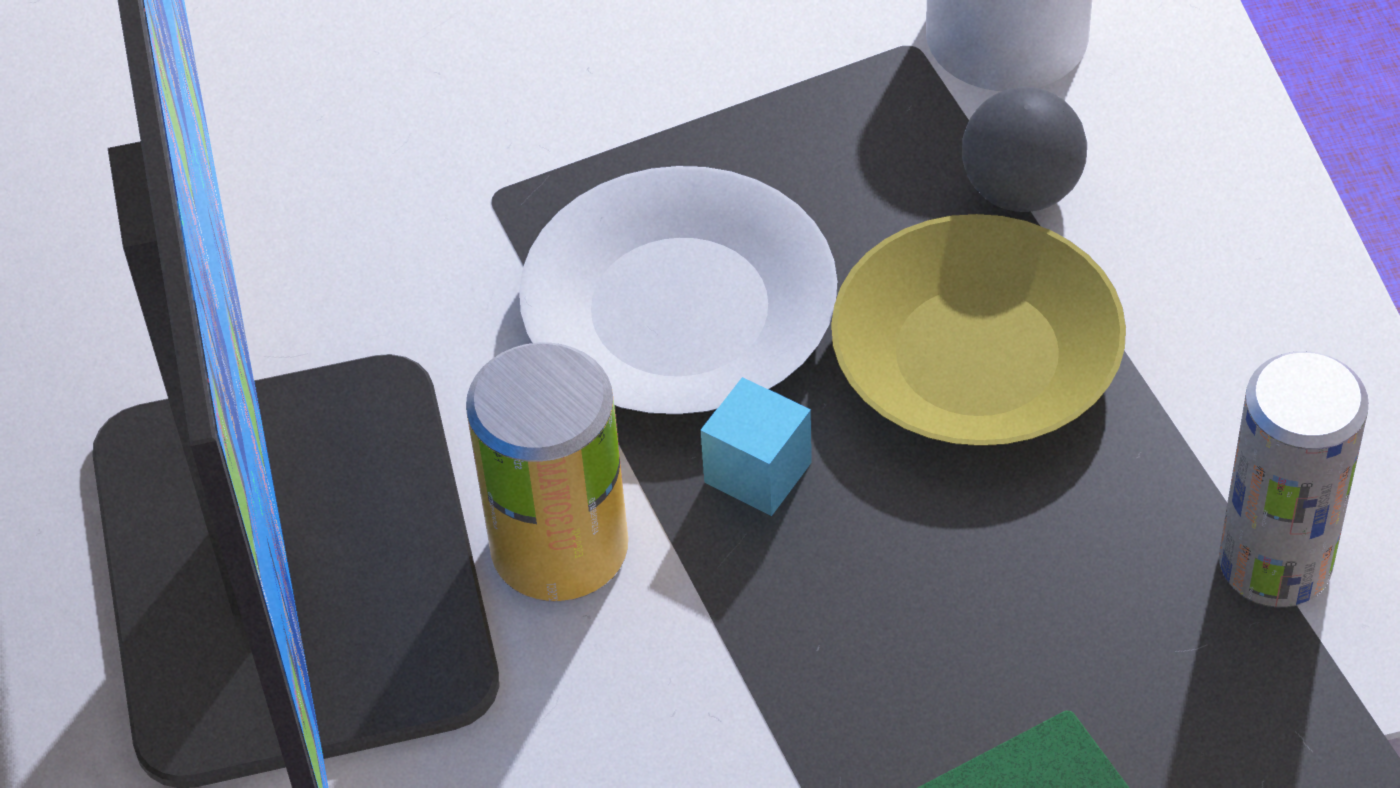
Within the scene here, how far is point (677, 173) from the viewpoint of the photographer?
1.578 metres

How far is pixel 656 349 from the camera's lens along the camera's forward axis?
1.528m

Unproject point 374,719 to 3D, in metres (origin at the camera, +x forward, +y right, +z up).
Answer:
(1.399, -0.149, -0.149)

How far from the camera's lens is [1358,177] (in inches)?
105.86

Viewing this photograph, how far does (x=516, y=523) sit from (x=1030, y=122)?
344 mm

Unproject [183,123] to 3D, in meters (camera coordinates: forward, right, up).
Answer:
(1.192, -0.201, 0.105)

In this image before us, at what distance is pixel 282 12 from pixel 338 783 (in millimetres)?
491

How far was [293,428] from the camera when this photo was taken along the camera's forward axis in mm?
1501

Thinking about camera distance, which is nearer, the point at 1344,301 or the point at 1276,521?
the point at 1276,521

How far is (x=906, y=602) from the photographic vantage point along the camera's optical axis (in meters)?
1.437

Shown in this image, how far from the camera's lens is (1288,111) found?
5.290 feet

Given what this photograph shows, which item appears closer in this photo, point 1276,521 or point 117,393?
point 1276,521

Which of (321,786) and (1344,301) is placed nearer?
(321,786)

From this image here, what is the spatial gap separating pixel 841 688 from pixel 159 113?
19.89 inches

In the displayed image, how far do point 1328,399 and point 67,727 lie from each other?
592mm

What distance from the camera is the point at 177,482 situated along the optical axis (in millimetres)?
1485

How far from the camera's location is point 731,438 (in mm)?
1445
